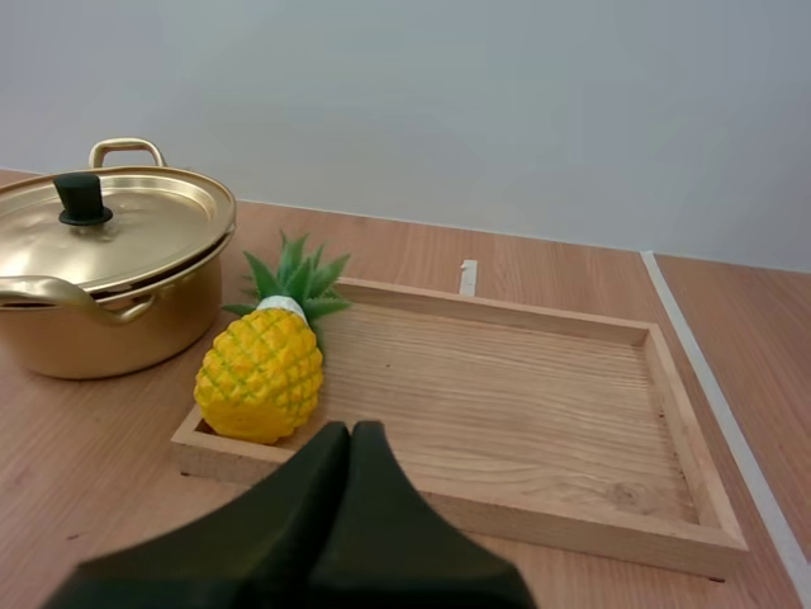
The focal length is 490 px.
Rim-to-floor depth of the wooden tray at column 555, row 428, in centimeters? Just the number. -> 1.6
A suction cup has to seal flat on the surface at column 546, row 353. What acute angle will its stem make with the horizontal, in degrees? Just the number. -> 89
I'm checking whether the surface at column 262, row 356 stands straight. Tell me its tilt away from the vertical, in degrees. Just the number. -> 73
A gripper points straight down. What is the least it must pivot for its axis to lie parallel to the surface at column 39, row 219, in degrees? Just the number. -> 80
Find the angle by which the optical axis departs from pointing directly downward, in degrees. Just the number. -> 54
